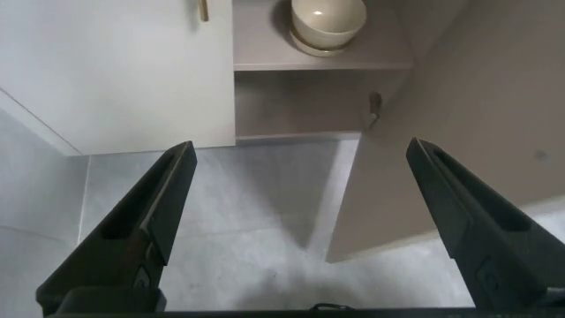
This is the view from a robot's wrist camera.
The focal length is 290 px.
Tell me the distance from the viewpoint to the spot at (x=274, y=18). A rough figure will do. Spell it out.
twenty-two inches

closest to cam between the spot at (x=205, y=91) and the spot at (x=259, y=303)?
the spot at (x=205, y=91)

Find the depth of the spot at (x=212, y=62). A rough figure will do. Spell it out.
twenty inches

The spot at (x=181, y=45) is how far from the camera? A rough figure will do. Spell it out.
eighteen inches

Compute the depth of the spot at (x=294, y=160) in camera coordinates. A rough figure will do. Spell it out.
thirty-seven inches

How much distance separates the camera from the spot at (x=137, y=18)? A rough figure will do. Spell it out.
sixteen inches

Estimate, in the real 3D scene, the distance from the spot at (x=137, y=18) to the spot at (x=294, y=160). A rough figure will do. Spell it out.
twenty-four inches

